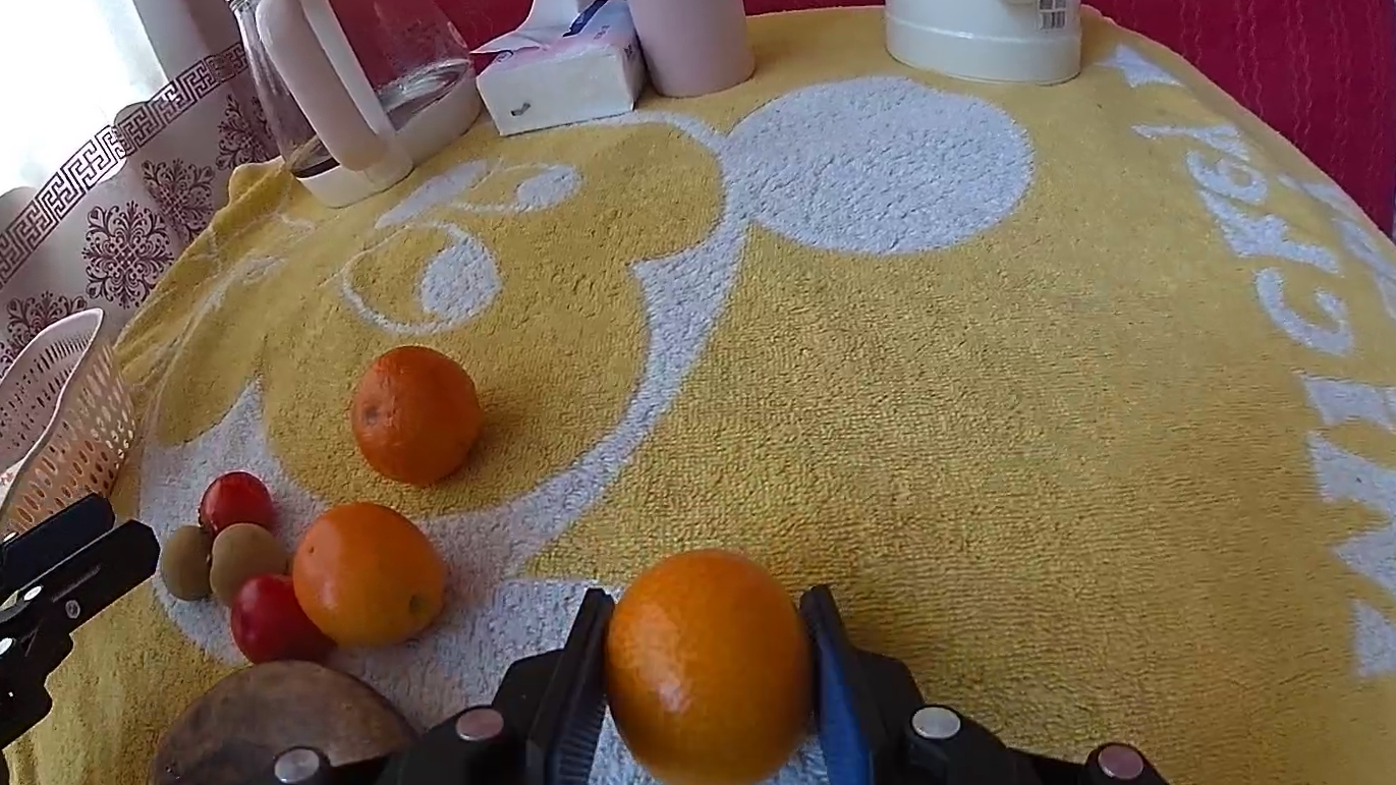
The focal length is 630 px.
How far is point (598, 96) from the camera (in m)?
0.311
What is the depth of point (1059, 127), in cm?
22.8
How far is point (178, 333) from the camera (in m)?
0.292
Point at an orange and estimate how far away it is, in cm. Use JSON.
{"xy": [707, 673], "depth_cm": 8.9}
